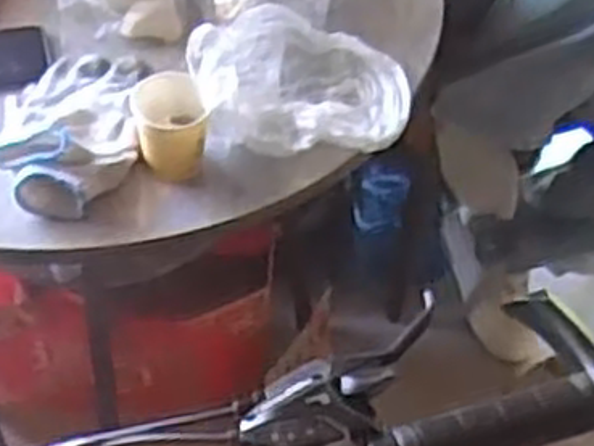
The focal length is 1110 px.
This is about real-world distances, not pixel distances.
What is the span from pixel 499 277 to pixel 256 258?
0.36 metres

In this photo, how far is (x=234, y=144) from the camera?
993 mm

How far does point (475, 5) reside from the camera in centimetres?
134.1

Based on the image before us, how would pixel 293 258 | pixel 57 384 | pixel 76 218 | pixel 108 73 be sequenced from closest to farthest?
pixel 76 218, pixel 108 73, pixel 57 384, pixel 293 258

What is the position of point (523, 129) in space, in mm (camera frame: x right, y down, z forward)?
(281, -116, 1387)

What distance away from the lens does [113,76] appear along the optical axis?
104.3cm

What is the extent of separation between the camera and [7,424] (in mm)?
1486

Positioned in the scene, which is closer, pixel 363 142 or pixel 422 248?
pixel 363 142

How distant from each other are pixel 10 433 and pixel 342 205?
602 millimetres

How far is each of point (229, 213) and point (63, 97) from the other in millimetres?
192

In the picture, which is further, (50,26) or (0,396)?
(0,396)

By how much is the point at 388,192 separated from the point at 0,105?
2.811ft

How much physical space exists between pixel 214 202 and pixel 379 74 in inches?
8.16

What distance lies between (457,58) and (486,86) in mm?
50

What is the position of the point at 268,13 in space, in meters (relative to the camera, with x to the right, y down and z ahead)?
(-0.027, -0.198, 1.048)

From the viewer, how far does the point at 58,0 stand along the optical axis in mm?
1097

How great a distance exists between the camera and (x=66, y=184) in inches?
36.01

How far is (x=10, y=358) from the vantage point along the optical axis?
57.05 inches

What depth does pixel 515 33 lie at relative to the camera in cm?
131.0

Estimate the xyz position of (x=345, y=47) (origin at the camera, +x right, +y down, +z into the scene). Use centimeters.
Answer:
(4.6, -16.8, 106.2)

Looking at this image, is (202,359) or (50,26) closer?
(50,26)

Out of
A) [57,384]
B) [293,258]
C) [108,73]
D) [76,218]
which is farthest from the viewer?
[293,258]

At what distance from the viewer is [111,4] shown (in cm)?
109.8
